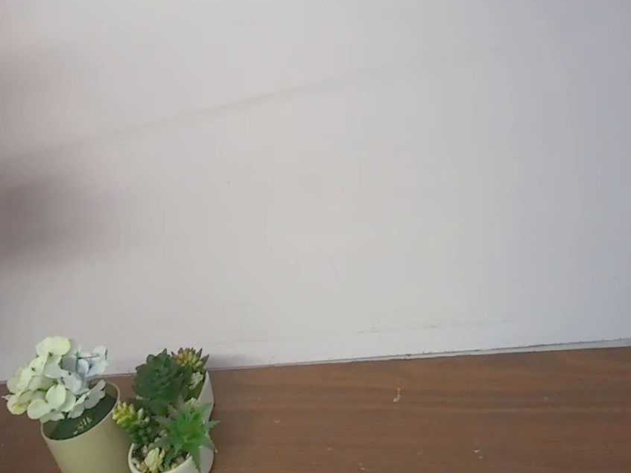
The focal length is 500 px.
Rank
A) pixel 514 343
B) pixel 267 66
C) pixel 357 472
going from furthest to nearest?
1. pixel 514 343
2. pixel 267 66
3. pixel 357 472

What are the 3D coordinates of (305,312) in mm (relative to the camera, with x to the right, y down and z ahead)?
(-16, 85, 606)

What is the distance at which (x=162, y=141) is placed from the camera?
21.39 inches

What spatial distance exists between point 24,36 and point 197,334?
387mm

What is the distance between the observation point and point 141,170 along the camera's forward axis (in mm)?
560

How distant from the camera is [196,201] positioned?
1.863ft

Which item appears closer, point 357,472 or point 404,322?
point 357,472

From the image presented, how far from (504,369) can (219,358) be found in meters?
0.335

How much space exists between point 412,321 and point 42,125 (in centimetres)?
48.1

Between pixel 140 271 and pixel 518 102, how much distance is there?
45.4 centimetres

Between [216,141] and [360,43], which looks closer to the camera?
[360,43]

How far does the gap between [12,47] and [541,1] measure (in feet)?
1.749

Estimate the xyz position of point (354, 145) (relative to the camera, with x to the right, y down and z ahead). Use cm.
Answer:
(3.6, -8.7, 52.3)

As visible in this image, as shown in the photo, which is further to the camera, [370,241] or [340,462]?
[370,241]

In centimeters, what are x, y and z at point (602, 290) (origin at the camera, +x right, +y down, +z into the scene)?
(28.2, 5.1, 54.9)

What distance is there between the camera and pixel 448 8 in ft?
1.524

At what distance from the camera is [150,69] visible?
1.679ft

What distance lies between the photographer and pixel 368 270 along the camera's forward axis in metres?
0.574

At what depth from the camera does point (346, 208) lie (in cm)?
55.0

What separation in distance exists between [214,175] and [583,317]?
1.353ft

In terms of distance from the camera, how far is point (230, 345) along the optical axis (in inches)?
25.17

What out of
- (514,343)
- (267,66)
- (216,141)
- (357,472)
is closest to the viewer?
(357,472)

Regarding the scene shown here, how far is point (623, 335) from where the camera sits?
562 millimetres
